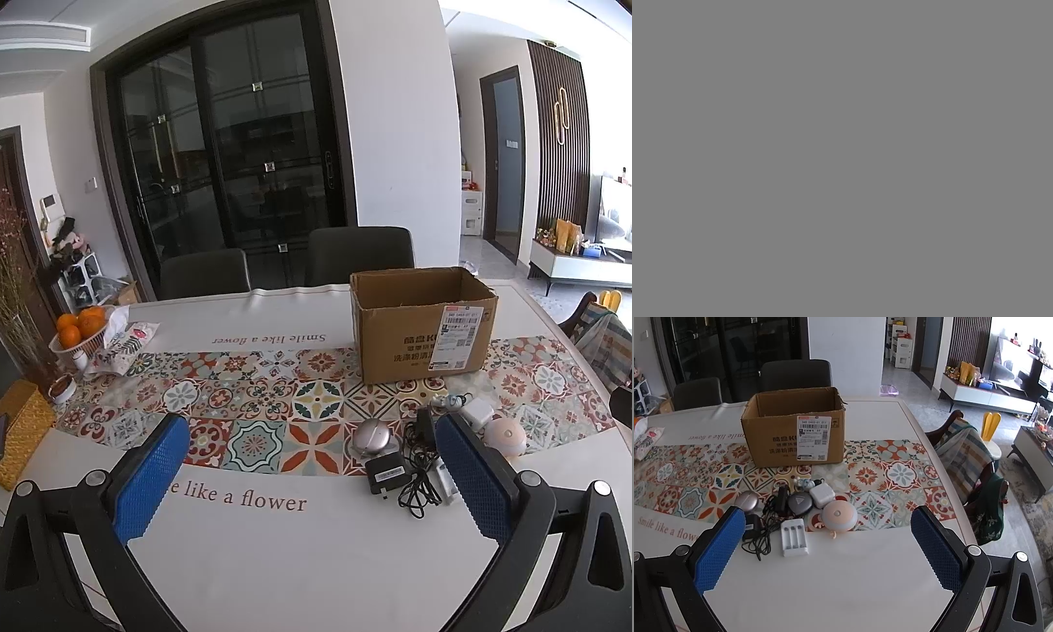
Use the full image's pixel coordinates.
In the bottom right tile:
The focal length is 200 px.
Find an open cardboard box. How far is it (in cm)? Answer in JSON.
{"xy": [794, 429], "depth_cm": 44.4}
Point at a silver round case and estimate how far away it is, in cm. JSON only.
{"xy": [748, 501], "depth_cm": 40.1}
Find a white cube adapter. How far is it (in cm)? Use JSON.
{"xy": [821, 496], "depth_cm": 41.0}
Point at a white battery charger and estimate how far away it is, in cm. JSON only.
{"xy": [794, 536], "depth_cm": 36.3}
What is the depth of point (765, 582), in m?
0.29
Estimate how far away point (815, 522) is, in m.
0.40
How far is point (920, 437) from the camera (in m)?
0.60
